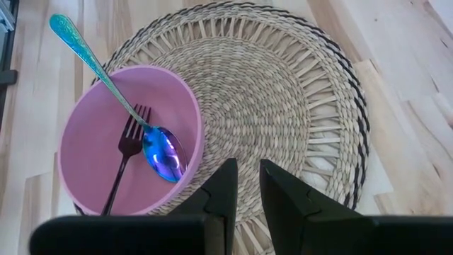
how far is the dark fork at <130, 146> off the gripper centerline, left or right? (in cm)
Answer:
12 to the left
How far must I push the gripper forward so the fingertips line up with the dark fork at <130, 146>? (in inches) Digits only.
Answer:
5
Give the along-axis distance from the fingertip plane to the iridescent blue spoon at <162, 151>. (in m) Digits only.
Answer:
0.13
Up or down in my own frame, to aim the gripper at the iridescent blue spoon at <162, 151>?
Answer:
down
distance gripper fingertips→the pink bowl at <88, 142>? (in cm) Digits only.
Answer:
22
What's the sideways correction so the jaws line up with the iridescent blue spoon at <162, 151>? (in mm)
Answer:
81 to the left
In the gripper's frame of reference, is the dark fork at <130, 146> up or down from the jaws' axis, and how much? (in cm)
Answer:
5 down
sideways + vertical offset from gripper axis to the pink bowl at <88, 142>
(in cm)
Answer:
16 to the left, 5 down
